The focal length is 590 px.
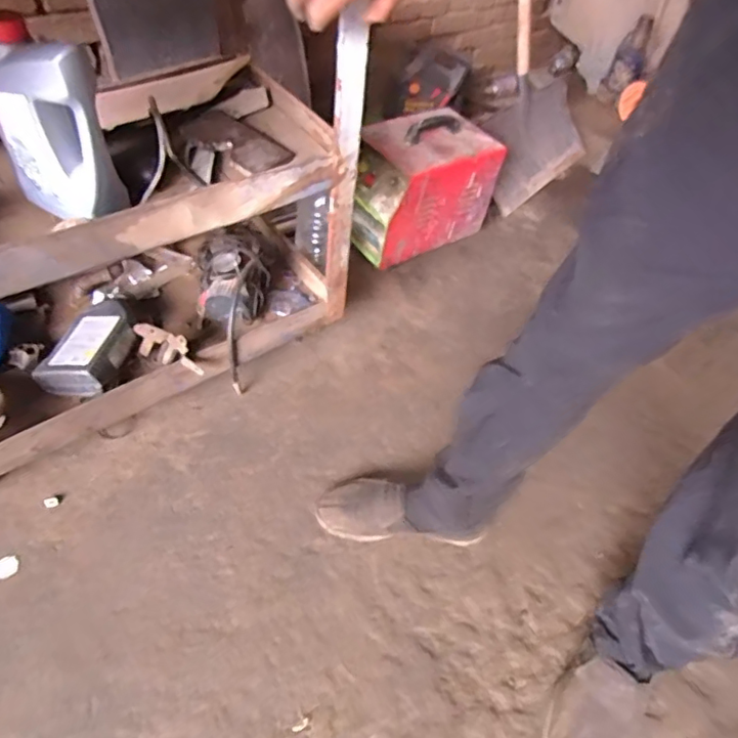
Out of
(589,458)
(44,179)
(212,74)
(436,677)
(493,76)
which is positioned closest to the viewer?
(44,179)

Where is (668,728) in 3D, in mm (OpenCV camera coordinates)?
(425, 506, 874)

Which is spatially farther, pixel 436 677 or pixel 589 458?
pixel 589 458

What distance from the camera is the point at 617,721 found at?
81.8cm

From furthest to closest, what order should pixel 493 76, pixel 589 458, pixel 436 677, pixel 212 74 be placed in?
pixel 493 76, pixel 589 458, pixel 212 74, pixel 436 677

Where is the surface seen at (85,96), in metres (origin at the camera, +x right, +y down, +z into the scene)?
(-0.303, -0.292, 0.615)

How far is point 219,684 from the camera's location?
80.1 centimetres

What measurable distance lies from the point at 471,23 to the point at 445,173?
0.93 meters

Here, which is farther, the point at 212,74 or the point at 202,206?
the point at 212,74

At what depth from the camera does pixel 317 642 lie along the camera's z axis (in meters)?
0.85

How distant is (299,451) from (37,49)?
67.7cm

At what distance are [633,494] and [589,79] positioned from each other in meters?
1.88

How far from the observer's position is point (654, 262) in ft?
1.80

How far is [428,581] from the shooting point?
92.2 centimetres

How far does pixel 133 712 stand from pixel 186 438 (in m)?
0.39

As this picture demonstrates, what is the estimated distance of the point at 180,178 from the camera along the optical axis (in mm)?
829

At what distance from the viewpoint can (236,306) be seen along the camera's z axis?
1017mm

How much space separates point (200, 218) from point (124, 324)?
11.05 inches

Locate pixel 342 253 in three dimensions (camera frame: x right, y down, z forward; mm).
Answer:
(-45, -200, 1002)

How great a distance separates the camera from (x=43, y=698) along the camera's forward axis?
29.64 inches

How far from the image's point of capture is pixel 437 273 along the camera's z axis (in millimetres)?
1410

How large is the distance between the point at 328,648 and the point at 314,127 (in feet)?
2.54

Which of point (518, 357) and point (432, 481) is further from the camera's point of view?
point (432, 481)
